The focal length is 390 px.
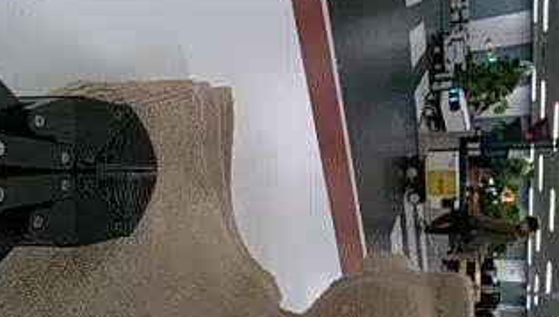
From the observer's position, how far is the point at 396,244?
461.8 cm

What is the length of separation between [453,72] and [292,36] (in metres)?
9.061

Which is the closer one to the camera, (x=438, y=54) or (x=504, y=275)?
(x=438, y=54)

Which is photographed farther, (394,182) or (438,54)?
(438,54)

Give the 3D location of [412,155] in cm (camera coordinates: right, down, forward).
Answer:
(203.9, -3.8, 589.9)

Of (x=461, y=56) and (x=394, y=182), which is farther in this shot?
(x=461, y=56)

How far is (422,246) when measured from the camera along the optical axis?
624.7 cm

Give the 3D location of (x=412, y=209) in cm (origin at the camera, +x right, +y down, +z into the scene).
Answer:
(195.7, 75.2, 563.6)

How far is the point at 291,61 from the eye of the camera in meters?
0.381

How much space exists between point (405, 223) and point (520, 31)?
10.273 metres

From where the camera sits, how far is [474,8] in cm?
1251.8

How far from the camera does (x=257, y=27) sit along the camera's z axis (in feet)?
1.079

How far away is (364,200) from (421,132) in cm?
338.9

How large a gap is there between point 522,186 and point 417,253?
24.709 ft

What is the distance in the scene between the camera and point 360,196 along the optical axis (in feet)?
11.546

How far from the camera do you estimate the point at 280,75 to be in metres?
0.361

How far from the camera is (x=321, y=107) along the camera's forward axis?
2832 millimetres

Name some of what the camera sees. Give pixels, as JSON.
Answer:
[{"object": "towel", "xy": [129, 307]}]
